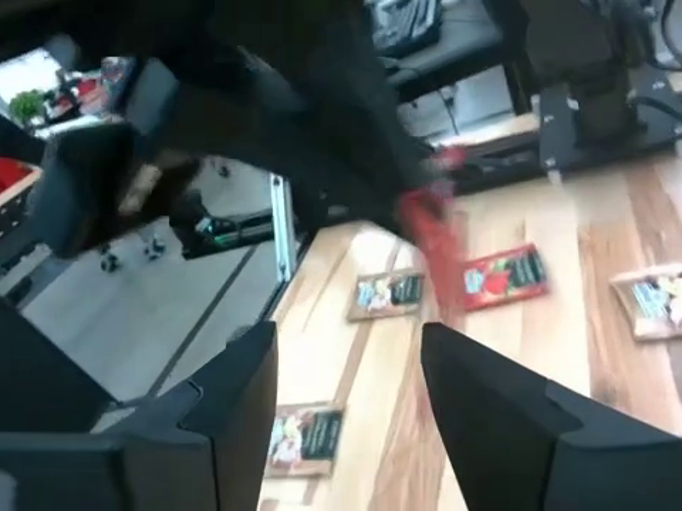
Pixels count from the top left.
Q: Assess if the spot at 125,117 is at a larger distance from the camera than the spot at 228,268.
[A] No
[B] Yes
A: A
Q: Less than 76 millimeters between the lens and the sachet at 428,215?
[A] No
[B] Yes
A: A
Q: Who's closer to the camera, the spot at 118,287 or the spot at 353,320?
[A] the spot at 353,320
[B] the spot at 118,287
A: A
